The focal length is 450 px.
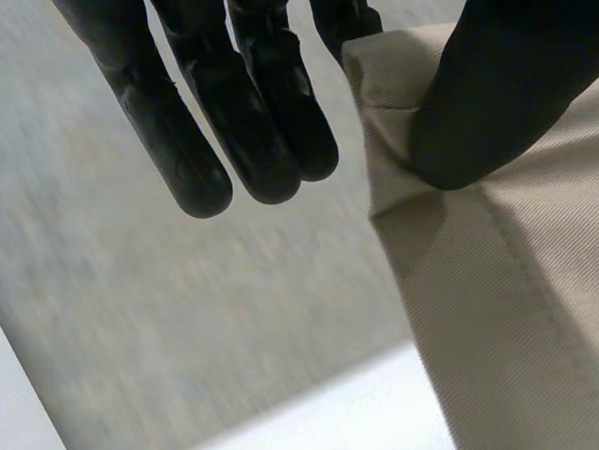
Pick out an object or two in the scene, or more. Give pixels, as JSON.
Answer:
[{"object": "shorts", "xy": [551, 307]}]

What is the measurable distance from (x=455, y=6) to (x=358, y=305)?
0.444m

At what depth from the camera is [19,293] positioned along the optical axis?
581 millimetres

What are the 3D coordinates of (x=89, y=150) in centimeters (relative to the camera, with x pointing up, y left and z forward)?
(9.3, 26.1, 57.1)

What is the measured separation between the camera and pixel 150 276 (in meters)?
0.596

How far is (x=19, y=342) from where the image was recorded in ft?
1.928

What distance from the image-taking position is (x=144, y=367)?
0.607 meters

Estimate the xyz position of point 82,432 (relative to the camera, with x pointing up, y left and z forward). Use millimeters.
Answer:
(-268, 281, 607)

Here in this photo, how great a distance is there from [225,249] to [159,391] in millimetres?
207

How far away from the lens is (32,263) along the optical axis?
0.579 metres

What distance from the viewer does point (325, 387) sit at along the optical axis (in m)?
0.630

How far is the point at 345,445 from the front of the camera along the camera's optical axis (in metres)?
0.497

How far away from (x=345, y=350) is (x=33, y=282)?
16.24 inches

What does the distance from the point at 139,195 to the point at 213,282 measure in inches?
5.74

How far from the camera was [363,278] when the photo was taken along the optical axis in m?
0.628
